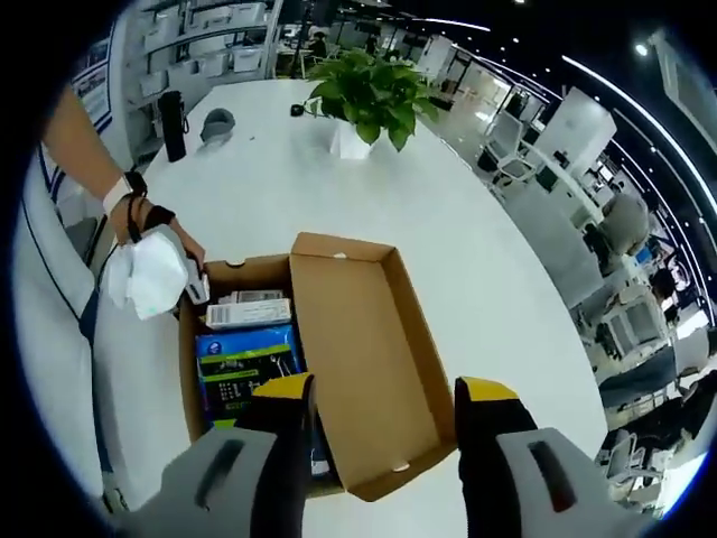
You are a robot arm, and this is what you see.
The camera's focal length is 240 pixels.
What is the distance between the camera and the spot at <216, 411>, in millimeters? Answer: The camera is separated from the spot at <216, 411> by 190 mm.
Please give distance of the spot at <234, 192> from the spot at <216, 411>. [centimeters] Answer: Between the spot at <234, 192> and the spot at <216, 411>, the distance is 45.4 cm.
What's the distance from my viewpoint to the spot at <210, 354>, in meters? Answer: The range from the camera to the spot at <210, 354> is 0.225 m.
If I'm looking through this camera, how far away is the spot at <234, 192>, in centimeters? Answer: Along the camera's viewing axis, the spot at <234, 192> is 45.2 cm out.
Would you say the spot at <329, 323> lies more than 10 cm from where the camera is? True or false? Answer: true
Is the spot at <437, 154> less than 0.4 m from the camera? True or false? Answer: false
